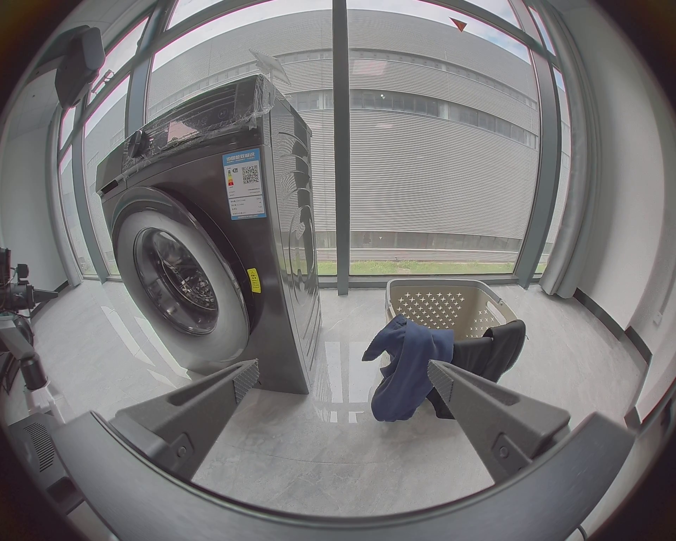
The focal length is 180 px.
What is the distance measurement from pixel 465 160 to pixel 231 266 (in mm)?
1284

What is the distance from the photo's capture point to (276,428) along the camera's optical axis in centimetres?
45.0

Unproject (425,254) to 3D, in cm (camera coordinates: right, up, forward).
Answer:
(57.8, 10.5, 115.5)

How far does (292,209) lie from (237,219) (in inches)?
5.22

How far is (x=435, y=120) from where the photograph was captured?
2.526ft

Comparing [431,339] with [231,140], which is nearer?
[231,140]

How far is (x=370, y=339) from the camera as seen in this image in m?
0.798

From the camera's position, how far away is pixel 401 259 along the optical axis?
117.5 centimetres

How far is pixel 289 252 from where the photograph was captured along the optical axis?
1.232 feet

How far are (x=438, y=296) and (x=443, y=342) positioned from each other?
0.952 feet

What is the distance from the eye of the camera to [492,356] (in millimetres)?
356

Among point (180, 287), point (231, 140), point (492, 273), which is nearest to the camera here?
point (231, 140)

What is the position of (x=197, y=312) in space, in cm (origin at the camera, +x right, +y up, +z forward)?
(-41.4, -12.6, 45.2)

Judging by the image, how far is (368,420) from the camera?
48.2 cm

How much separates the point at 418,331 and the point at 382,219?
0.832 metres

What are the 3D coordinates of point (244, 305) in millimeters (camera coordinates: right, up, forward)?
(-168, -64, 305)

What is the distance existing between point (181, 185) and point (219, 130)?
0.125m

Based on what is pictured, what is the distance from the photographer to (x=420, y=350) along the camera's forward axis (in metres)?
0.339

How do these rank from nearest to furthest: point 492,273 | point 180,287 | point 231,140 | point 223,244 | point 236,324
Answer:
1. point 231,140
2. point 223,244
3. point 236,324
4. point 180,287
5. point 492,273

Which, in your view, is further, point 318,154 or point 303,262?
point 318,154

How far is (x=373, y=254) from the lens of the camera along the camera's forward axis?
116.4 centimetres

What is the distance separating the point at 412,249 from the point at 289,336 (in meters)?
0.990
